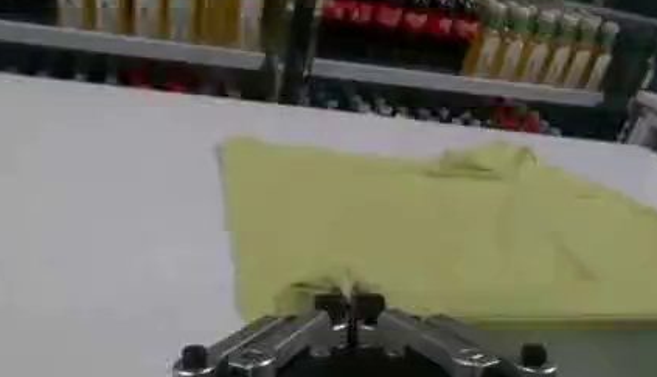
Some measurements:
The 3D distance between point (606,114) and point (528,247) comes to 1.19m.
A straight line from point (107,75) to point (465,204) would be 0.99m long.
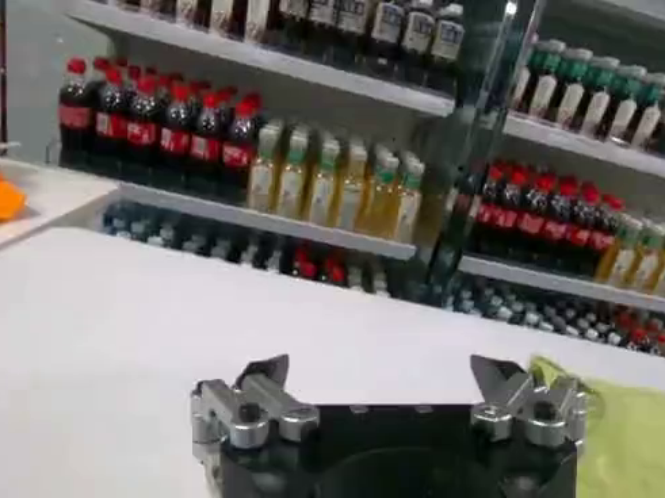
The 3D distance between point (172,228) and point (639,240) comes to 1.25m.
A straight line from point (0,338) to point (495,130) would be 0.91m long.
